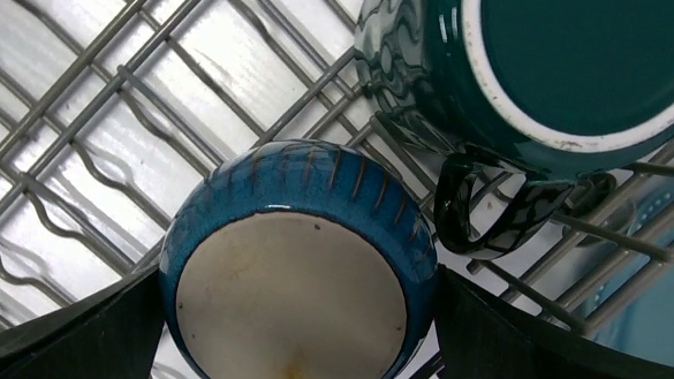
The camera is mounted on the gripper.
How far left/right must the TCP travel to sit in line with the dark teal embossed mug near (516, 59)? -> right: 2.0 inches
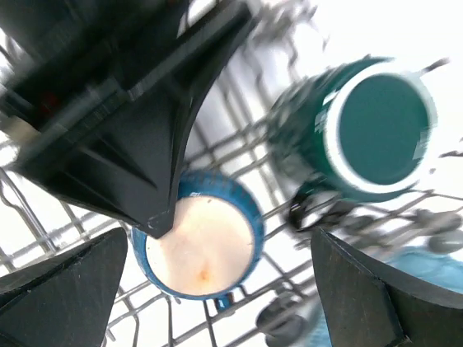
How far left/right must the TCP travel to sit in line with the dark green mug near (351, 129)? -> right: 2.8 inches
